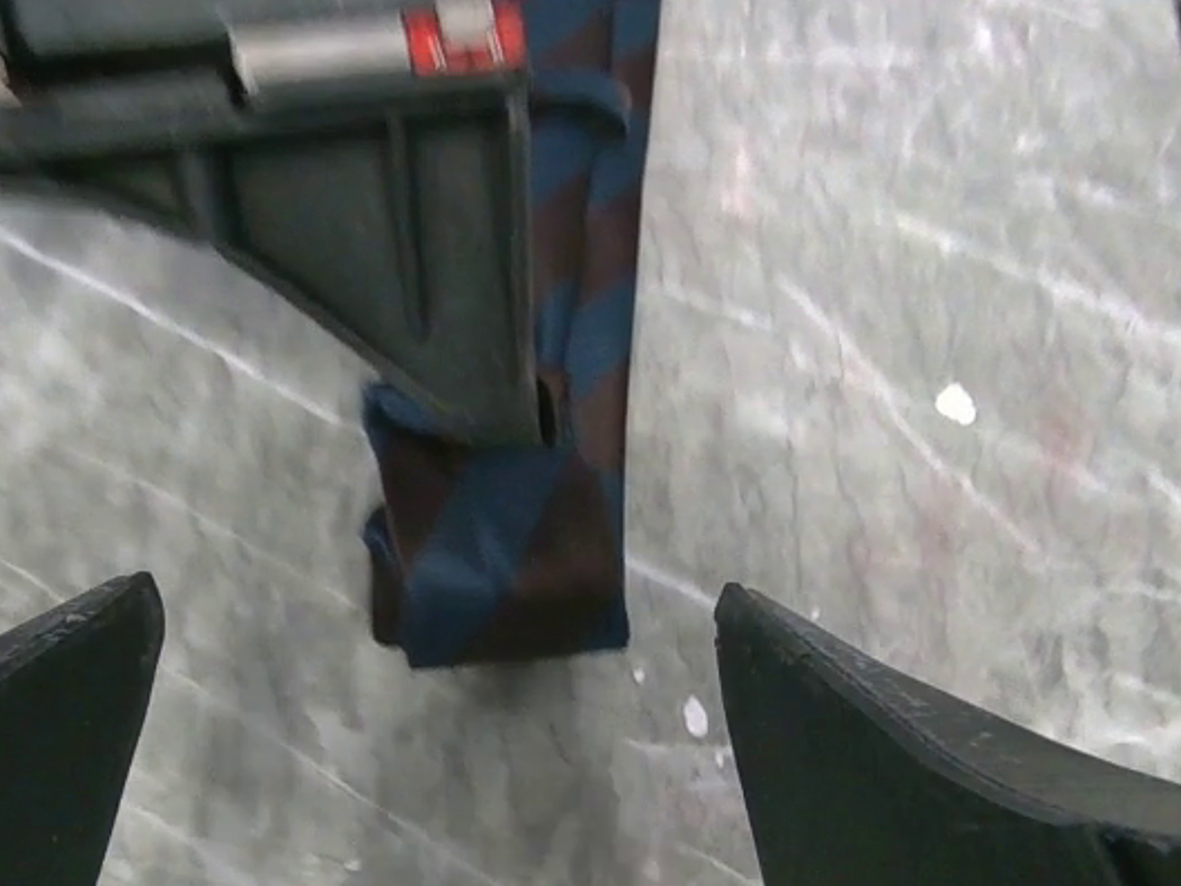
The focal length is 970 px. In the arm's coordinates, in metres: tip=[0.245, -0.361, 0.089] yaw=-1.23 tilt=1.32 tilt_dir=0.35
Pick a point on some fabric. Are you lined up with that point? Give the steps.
Fabric: pixel (494, 530)
Spot straight below the gripper: (466, 712)
Gap right in the picture: about 0.008 m
Gap up in the picture: about 0.028 m
Picture right, in the arm's axes = (cos(yaw), sin(yaw)) = (cos(-1.23), sin(-1.23)) = (0.334, -0.942)
Picture up, in the arm's axes = (-sin(yaw), cos(yaw)) = (0.942, 0.334)
Move = gap right * picture right + gap up * picture up = 0.008 * (0.334, -0.942) + 0.028 * (0.942, 0.334) = (0.029, 0.002) m
New position = tip + move = (0.245, -0.361) + (0.029, 0.002) = (0.274, -0.359) m
Distance to move = sqrt(0.029^2 + 0.002^2) = 0.029 m
Lined up (within 0.02 m)? 0.029 >= 0.02, so no
